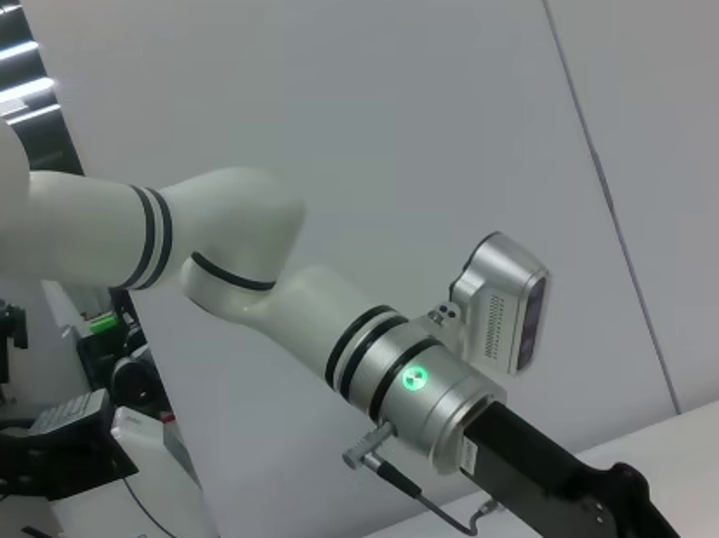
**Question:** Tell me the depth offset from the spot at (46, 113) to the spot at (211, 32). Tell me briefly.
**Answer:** Just about -172.3 inches.

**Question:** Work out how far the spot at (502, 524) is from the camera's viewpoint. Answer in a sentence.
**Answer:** I'd estimate 30.5 inches.

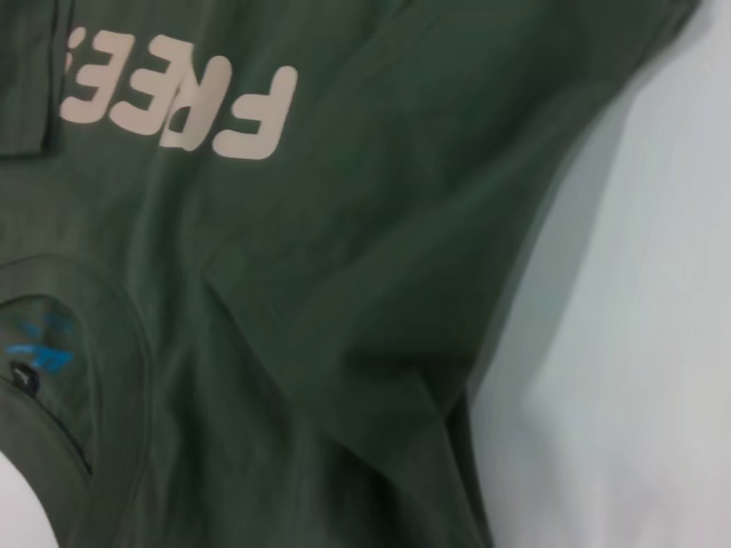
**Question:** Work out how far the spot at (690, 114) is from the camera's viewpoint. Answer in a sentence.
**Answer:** I'd estimate 9.6 inches.

